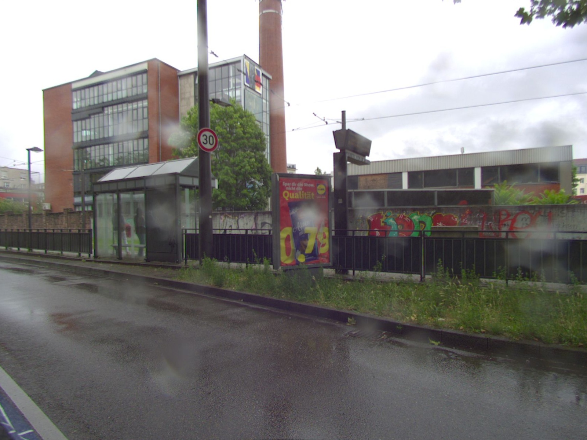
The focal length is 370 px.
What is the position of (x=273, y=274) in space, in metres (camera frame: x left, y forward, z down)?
(0.39, 6.92, 1.00)

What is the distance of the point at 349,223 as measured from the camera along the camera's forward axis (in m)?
8.11

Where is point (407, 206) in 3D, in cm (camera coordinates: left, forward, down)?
(-526, 1697, -58)

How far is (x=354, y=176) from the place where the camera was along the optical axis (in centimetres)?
2454

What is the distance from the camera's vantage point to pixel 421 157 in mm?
22562

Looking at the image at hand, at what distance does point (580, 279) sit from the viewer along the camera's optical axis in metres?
5.06

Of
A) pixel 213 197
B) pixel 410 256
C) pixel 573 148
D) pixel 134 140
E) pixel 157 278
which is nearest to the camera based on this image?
pixel 410 256

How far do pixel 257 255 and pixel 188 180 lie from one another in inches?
136

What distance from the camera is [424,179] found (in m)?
26.6

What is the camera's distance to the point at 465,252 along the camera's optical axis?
272 inches

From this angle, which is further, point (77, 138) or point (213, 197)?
point (77, 138)

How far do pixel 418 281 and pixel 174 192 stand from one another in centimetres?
697

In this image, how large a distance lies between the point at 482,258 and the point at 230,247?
5.79 m

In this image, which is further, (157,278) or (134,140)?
(134,140)

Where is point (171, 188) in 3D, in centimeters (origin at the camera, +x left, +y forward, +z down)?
(431, 1279, -108)

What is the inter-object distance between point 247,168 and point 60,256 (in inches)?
743

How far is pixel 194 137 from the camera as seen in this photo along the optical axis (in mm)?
8932

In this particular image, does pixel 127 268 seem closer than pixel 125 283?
No

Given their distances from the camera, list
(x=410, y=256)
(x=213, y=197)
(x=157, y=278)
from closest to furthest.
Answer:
(x=410, y=256) → (x=157, y=278) → (x=213, y=197)

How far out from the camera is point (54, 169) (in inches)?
1757

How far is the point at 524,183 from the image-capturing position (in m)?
20.5

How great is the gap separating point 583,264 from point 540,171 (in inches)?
663

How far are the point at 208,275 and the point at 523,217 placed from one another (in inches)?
537
